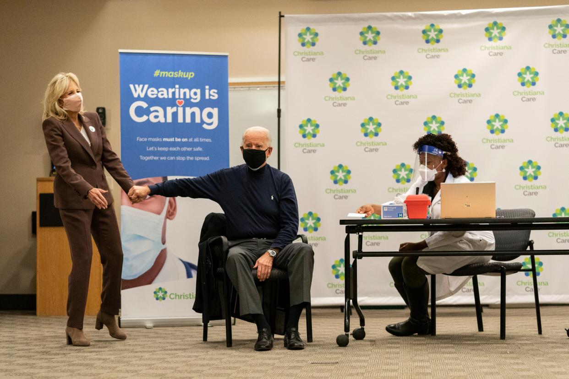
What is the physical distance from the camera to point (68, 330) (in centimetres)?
752

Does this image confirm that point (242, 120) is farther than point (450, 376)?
Yes

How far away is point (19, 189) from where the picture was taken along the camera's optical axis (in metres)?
12.6

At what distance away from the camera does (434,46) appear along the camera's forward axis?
1082 cm

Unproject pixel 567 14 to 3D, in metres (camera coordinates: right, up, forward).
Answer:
(2.26, 1.40, 10.63)

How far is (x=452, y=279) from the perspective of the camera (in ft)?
27.3

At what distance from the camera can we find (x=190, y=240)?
9172 mm

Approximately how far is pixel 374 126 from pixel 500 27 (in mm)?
1285

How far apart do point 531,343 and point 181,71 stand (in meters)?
3.37

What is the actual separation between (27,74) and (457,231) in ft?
20.5

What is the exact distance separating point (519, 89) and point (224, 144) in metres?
2.78

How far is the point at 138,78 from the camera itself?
9109 mm

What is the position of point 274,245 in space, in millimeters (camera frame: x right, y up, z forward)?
(-56, -306, 7258)

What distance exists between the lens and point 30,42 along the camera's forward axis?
12.8m

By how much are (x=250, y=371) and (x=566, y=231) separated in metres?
5.73

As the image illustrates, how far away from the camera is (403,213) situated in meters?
7.08

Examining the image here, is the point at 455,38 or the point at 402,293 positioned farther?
the point at 455,38

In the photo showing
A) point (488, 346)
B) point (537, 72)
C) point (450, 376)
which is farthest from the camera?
point (537, 72)

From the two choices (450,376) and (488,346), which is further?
(488,346)

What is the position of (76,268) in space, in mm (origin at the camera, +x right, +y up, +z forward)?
(-1166, -445, 7457)

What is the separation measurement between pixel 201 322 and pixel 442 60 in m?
3.14

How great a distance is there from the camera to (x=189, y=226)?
9.20 m

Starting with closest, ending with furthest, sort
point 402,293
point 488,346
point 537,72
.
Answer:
point 488,346
point 402,293
point 537,72
